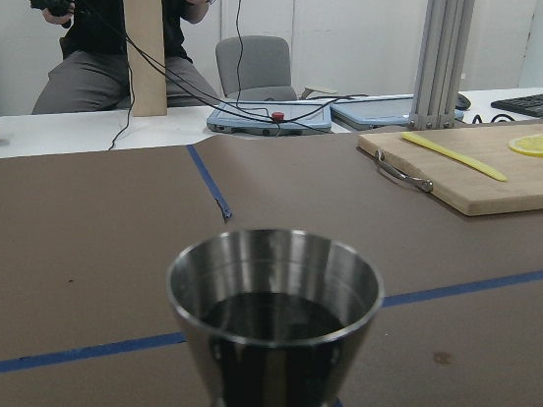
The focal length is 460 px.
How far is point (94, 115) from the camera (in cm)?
125.6
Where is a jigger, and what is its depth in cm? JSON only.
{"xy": [273, 314], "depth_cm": 18.5}
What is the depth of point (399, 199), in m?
0.495
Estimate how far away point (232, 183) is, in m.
0.537
